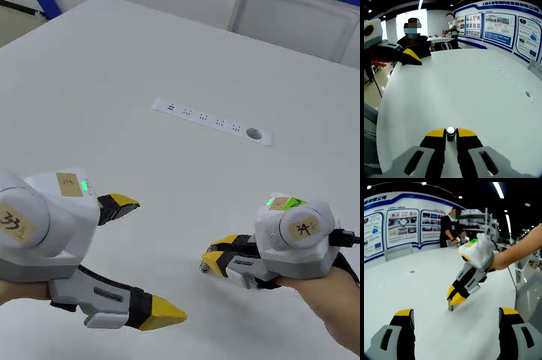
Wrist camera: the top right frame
Please estimate how far pixel (428,67) lies from the pin near (450,131). In inches, please. Roughly is fine. Tell me briefly.

It comes to 14 inches.

camera to pixel (457,33) distance pls
In inches, please. Roughly is fine. Tell me briefly.

82 inches or so.

How far do you reckon pixel (435,44) is from pixel (452,150) (inches)? Roughly is fine. Tell me briefly.

Approximately 105 inches.

Please tell me the depth of the pin near (450,131) as seen from the camera. In inches, please. Roughly is fine. Tell me briefly.

Close to 4 inches.

distance from camera to pixel (435,44) (inches)? Roughly is fine. Tell me briefly.

That's 87 inches.

Can you tell how far pixel (451,108) is from the camera (inches)? Roughly is fine. Tell me briefly.

About 8 inches.

is pixel (428,67) nearer to camera compared to pixel (488,46)

yes

Is pixel (432,39) at a shallower depth than pixel (452,150)?

no

